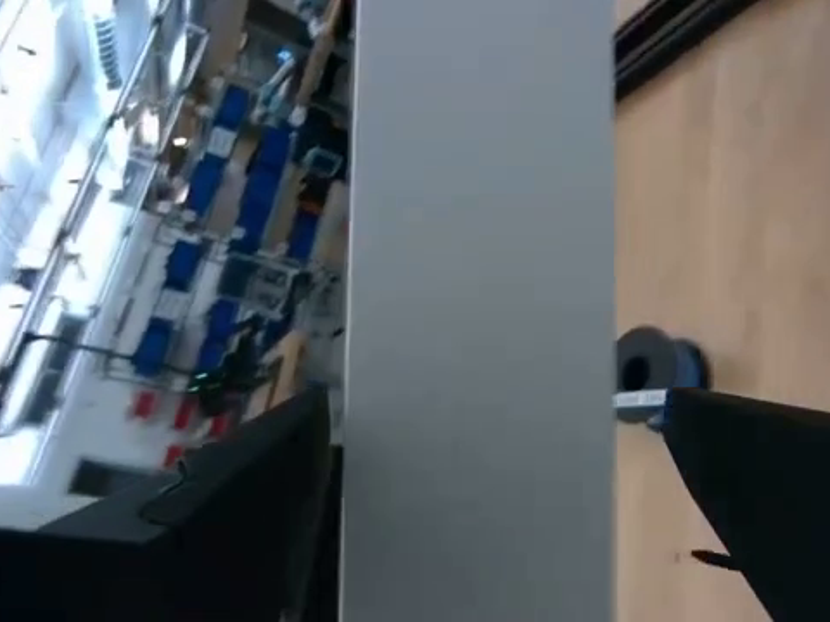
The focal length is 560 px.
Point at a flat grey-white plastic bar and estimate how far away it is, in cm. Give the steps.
Location: (478, 311)
Edge pixels: (348, 311), (614, 311)
Apparent span = 614 − 348 = 266 px
Physical span ≈ 5.2 cm
Distance from the camera = focal length × physical span ÷ apparent span = 560 × 5.2 ÷ 266 = 10.9 cm
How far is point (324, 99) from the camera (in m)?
3.534
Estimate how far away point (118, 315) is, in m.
3.554
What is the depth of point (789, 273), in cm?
32.6
